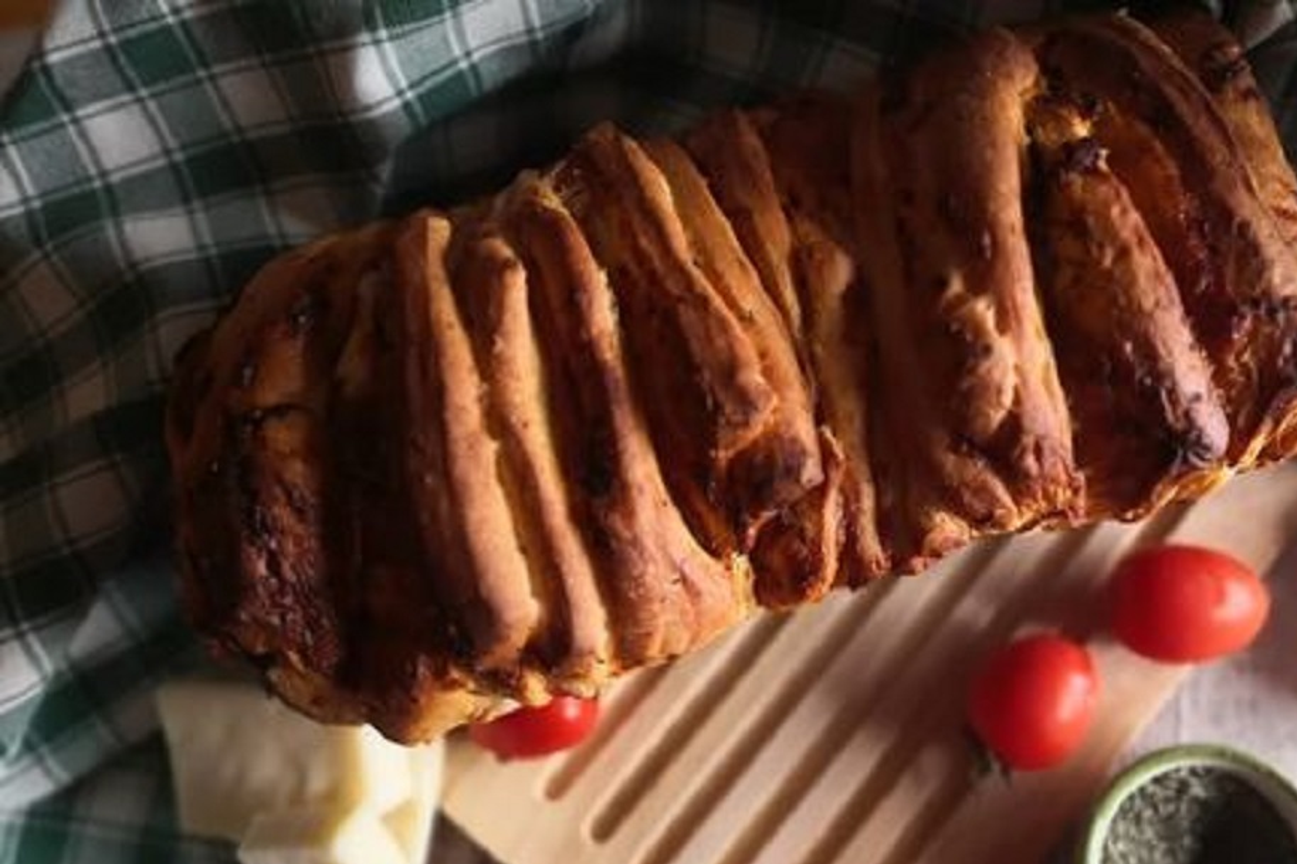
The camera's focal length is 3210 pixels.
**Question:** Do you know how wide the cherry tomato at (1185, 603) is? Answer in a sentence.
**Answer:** Side to side, the width of the cherry tomato at (1185, 603) is about 27 millimetres.

